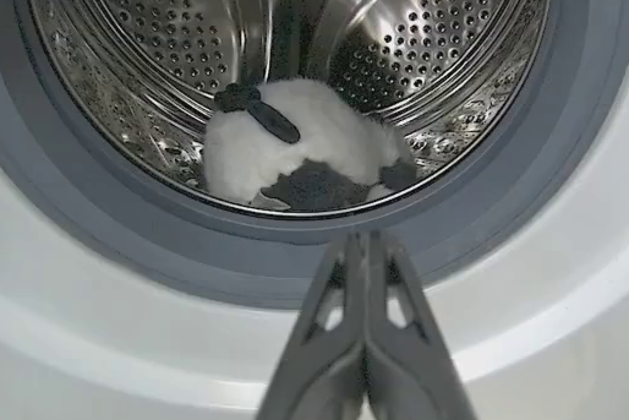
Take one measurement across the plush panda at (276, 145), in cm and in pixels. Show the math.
Actual span ≈ 19.1 cm
Edge pixels: (203, 145), (405, 145)
Apparent span = 405 - 203 = 202 px
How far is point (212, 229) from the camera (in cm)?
43.1
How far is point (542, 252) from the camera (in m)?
0.377
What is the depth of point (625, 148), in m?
0.338
